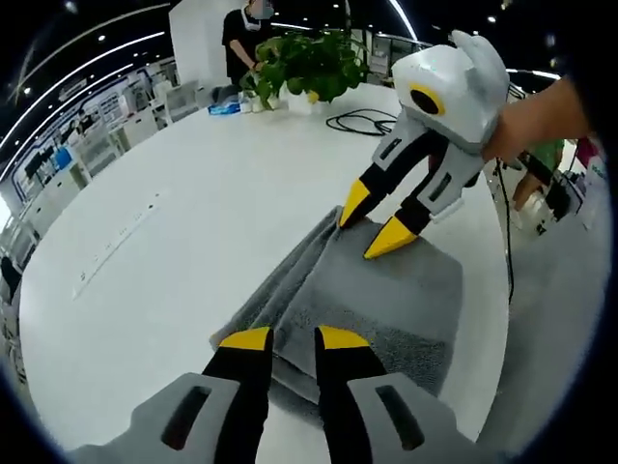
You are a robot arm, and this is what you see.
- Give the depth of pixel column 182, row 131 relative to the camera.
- Around 23.1 inches.
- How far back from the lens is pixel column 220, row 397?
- It's roughly 1.8 inches from the lens.
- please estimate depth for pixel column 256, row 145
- About 16.7 inches.
